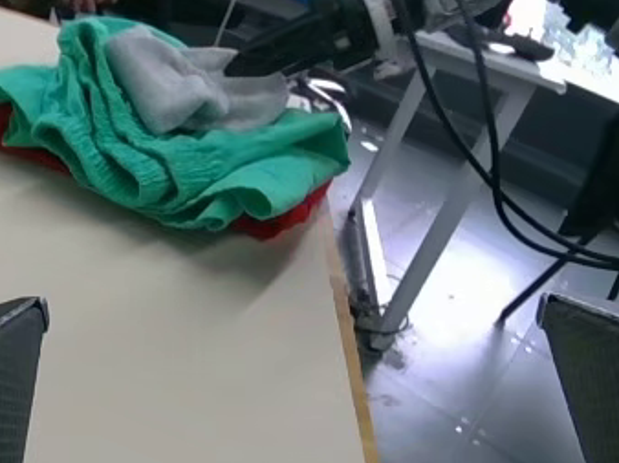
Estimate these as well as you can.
For my depth test, please say which of the spot at pixel (249,233) and the spot at pixel (191,344) is the farther object.
(A) the spot at pixel (191,344) (B) the spot at pixel (249,233)
B
which one is more distant the spot at pixel (43,308) or the teal shorts located at (152,132)
(A) the teal shorts located at (152,132) (B) the spot at pixel (43,308)
A
What's the depth to the grey socks located at (182,86)?
(A) 18 in (B) 40 in (C) 27 in (D) 12 in
A
If I'm looking through this camera, how far away is the spot at pixel (105,132)?
(A) 25 in (B) 17 in
B
How far is the spot at pixel (416,6) to the grey socks located at (182,86)?
(A) 4 in (B) 6 in (C) 11 in (D) 18 in
B
